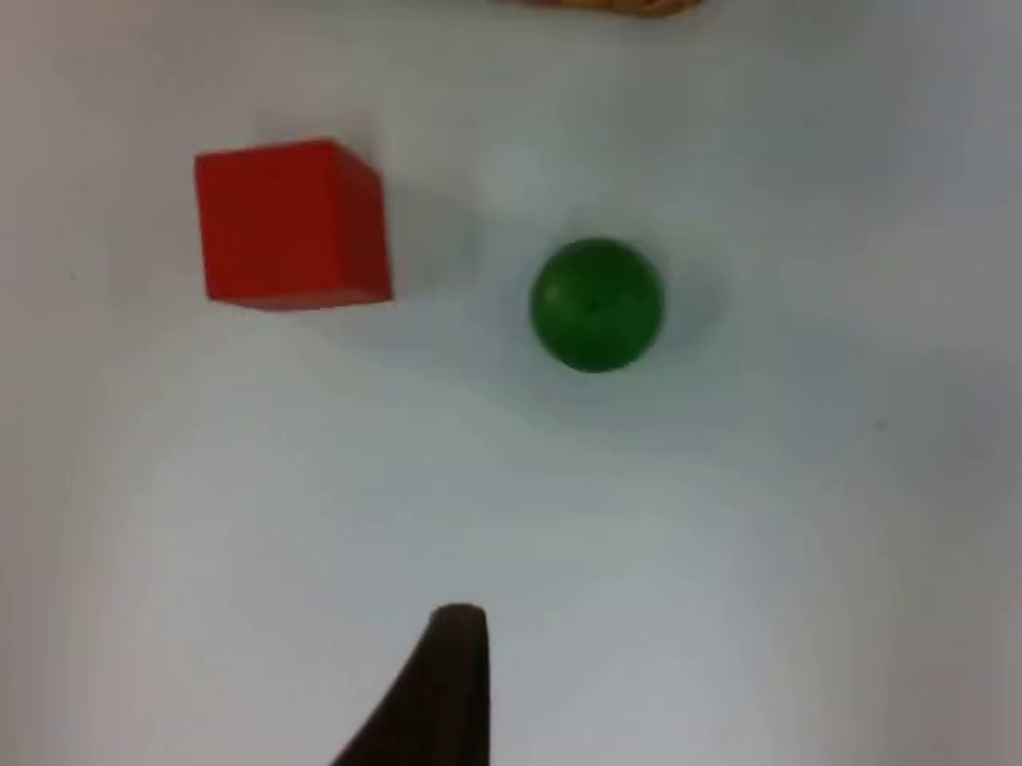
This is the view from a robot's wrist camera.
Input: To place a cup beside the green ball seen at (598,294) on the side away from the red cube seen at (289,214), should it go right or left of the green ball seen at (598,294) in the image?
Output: right
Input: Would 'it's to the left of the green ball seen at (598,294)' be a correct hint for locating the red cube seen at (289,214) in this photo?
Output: yes
